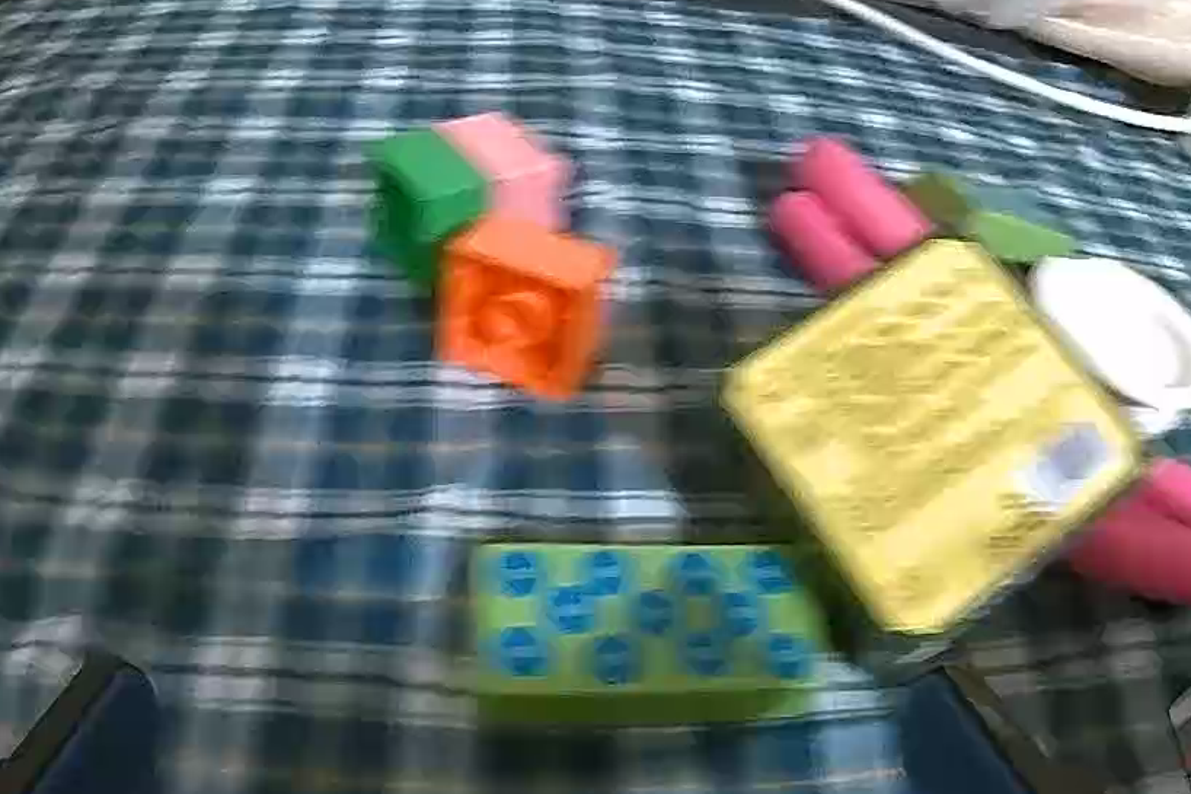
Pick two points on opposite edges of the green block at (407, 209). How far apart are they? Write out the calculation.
Real size ≈ 3.3 cm
Edge pixels: (380, 248), (452, 147)
Size in pixels = √((452 − 380)² + (248 − 147)²) = 124 px
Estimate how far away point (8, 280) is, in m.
0.223
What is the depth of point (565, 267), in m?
0.191
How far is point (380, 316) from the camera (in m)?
0.223
